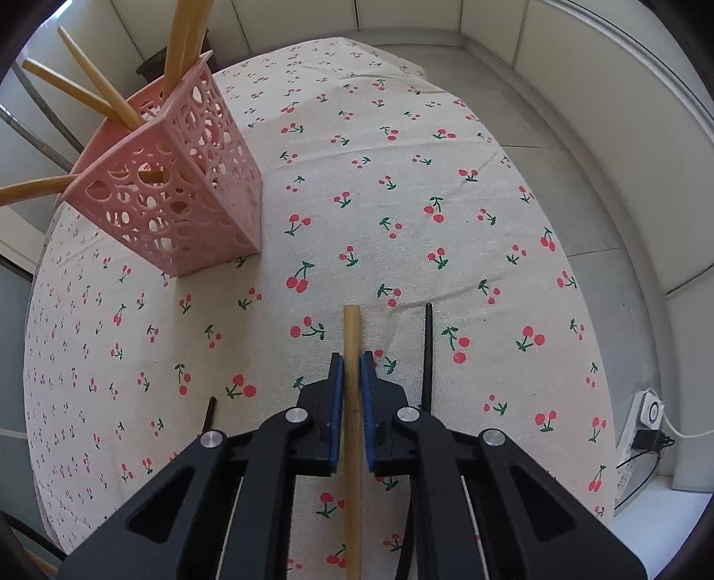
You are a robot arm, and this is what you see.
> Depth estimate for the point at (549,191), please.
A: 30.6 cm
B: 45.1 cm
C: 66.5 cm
B
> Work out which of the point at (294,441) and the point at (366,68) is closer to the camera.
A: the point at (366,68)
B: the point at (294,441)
B
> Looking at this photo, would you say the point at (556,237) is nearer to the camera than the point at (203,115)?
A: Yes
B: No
B
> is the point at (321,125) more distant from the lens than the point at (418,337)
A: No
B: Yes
B
